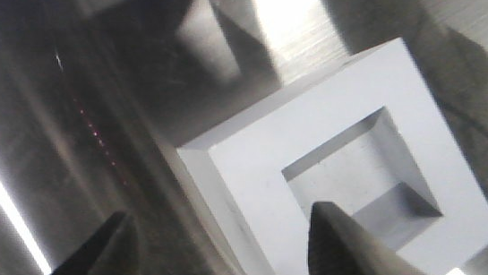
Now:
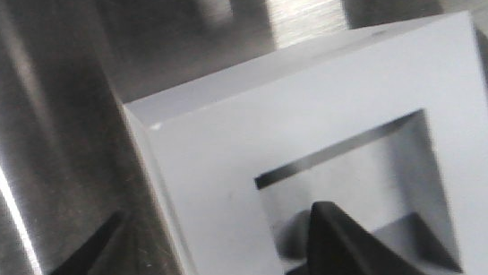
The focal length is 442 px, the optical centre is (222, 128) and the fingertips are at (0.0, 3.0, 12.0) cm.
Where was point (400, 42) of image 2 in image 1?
[361, 65]
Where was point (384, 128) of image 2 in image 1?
[364, 125]
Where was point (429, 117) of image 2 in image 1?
[390, 111]
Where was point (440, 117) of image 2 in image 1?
[397, 110]
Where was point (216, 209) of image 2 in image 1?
[260, 195]
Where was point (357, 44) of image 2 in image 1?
[333, 72]
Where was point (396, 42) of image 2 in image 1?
[357, 66]
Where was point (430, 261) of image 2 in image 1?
[420, 214]
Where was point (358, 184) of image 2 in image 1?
[356, 169]
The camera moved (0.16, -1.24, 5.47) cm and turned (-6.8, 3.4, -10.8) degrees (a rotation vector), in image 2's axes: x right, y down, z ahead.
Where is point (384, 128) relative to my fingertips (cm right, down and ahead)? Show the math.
Match in image 1: (364, 125)
Lens distortion: small
Corrected for the turn = (364, 125) rotated by (6.8, -3.4, 10.8) degrees = (339, 97)
Disparity in x = 339 - 384 = -45 px
Pixels from centre = 339 - 222 = 117 px
Depth = (focal length * move right - pixels from centre * move ahead) / disparity = (442 * 0.16 - 117 * 5.47) / (-45) = (70.72 - 639.99) / (-45) = -569.27 / (-45) = 12.7 cm
Right of the camera = (x - centre x) * depth / focal length = (384 - 222) * 12.7 / 442 = 4.7 cm
Down from the camera = (y - centre y) * depth / focal length = (128 - 128) * 12.7 / 442 = 0.0 cm
Offset = (right, down, depth) - fingertips = (4.7, 0.0, 12.7) - (0.0, 3.0, 12.0) = (4.7, -3.0, 0.7) cm
Between the fingers? no
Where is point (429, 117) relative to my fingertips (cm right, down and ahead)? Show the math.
Match in image 1: (390, 111)
Lens distortion: small
Corrected for the turn = (390, 111) rotated by (6.8, -3.4, 10.8) degrees = (367, 88)
Disparity in x = 367 - 429 = -62 px
Pixels from centre = 367 - 222 = 145 px
Depth = (focal length * move right - pixels from centre * move ahead) / disparity = (442 * 0.16 - 145 * 5.47) / (-62) = (70.72 - 793.15) / (-62) = -722.43 / (-62) = 11.7 cm
Right of the camera = (x - centre x) * depth / focal length = (429 - 222) * 11.7 / 442 = 5.5 cm
Down from the camera = (y - centre y) * depth / focal length = (117 - 128) * 11.7 / 442 = -0.3 cm
Offset = (right, down, depth) - fingertips = (5.5, -0.3, 11.7) - (0.0, 3.0, 12.0) = (5.5, -3.3, -0.3) cm
Between the fingers? no
